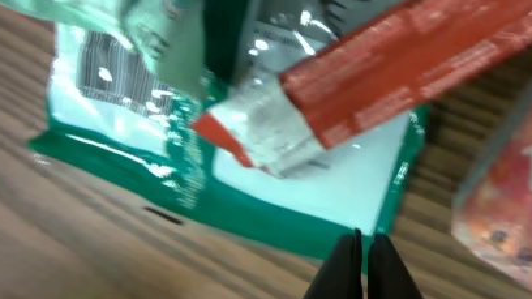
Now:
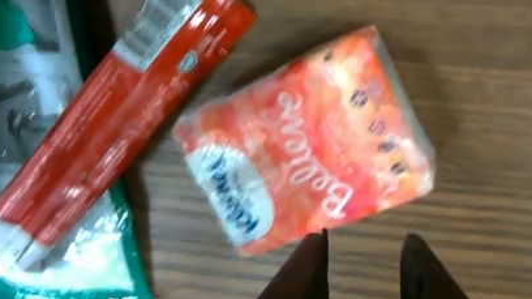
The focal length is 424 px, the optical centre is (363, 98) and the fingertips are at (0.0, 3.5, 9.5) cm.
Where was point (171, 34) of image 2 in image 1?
out of view
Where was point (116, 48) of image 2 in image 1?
out of view
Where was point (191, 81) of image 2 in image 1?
out of view
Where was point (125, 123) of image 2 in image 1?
[510, 22]
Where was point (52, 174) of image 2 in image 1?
[384, 59]
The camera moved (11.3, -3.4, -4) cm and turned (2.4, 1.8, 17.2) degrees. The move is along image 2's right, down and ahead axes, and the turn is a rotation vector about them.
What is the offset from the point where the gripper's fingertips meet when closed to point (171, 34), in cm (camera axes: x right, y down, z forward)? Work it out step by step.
Match in image 1: out of view, so can't triangulate
Estimated depth ≈ 14.2 cm
Right of the camera = (x − centre x) × depth ÷ focal length = (171 − 363) × 14.2 ÷ 424 = -6.4 cm
Down from the camera = (y − centre y) × depth ÷ focal length = (34 − 98) × 14.2 ÷ 424 = -2.1 cm
Offset = (right, down, depth) − fingertips = (-6.4, -2.1, 14.2) − (0.0, 3.5, 9.5) = (-6.4, -5.6, 4.7) cm
Between the fingers? no
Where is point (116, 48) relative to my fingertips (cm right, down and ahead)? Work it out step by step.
Match in image 1: out of view, so can't triangulate
Estimated depth ≈ 14.2 cm
Right of the camera = (x − centre x) × depth ÷ focal length = (116 − 363) × 14.2 ÷ 424 = -8.3 cm
Down from the camera = (y − centre y) × depth ÷ focal length = (48 − 98) × 14.2 ÷ 424 = -1.7 cm
Offset = (right, down, depth) − fingertips = (-8.3, -1.7, 14.2) − (0.0, 3.5, 9.5) = (-8.3, -5.2, 4.7) cm
Between the fingers? no
